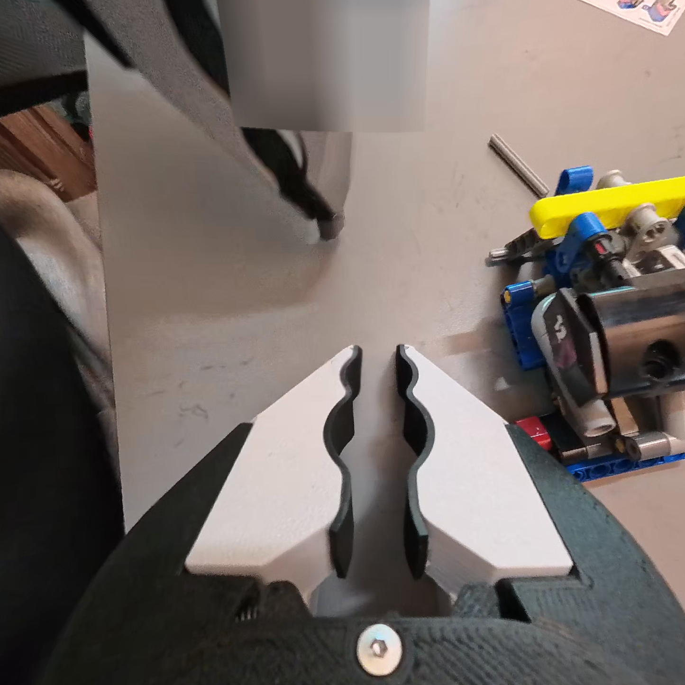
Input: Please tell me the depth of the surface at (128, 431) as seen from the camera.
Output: 15.5 cm
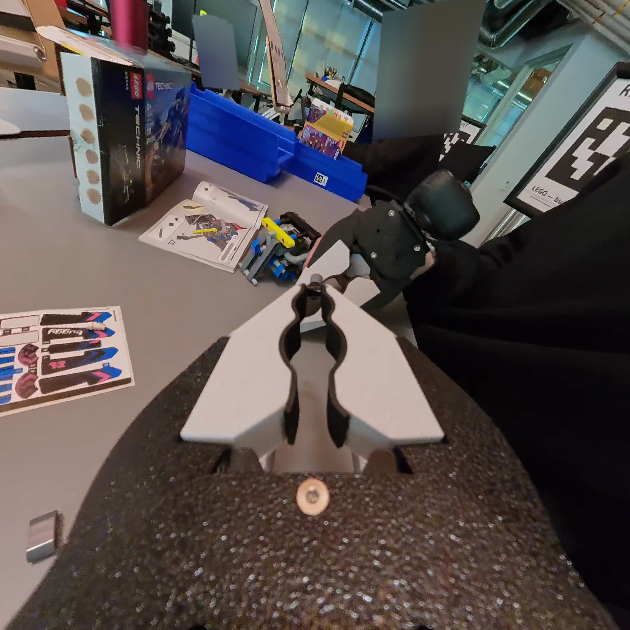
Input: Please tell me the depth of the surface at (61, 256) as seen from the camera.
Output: 22.9 cm
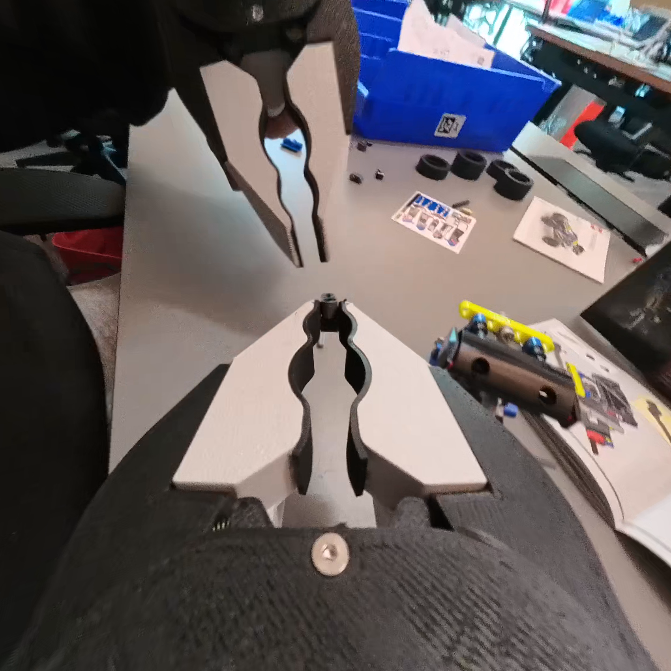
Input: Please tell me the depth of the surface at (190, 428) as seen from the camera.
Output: 7.4 cm
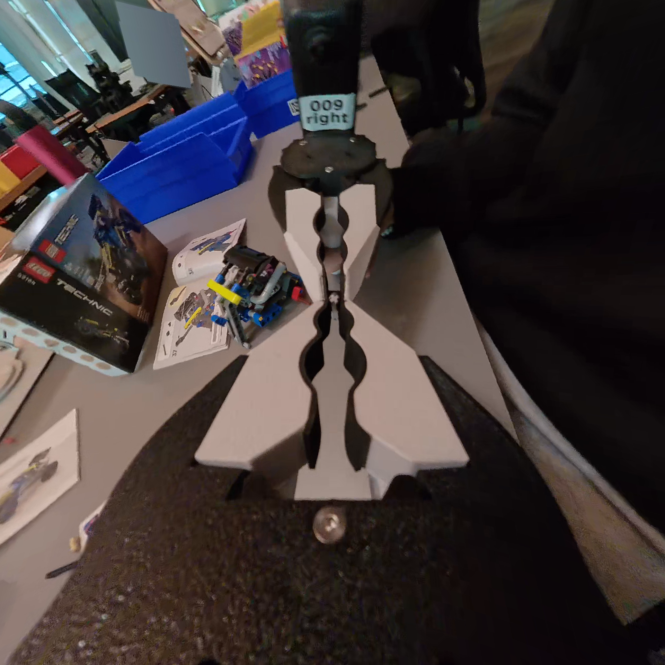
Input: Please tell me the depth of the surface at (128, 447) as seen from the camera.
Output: 27.9 cm
